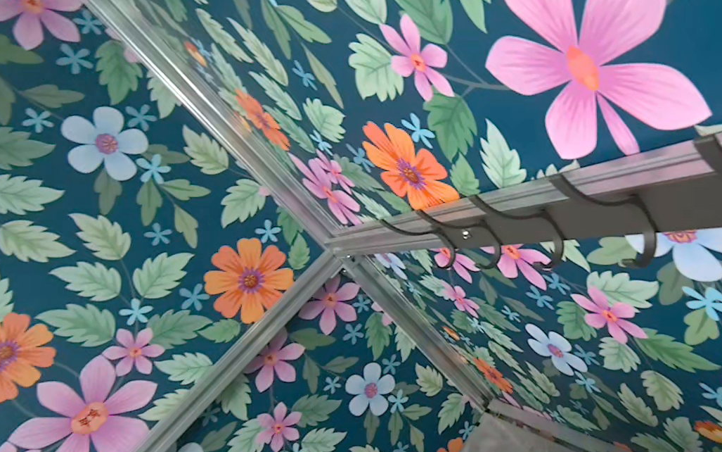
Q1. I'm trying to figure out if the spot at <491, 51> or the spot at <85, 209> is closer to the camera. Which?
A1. spot at <491, 51>

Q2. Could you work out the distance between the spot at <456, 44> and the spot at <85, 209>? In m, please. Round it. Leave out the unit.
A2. 0.61

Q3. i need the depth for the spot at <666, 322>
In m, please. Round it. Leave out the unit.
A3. 0.32

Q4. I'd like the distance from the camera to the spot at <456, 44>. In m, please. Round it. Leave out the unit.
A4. 0.30

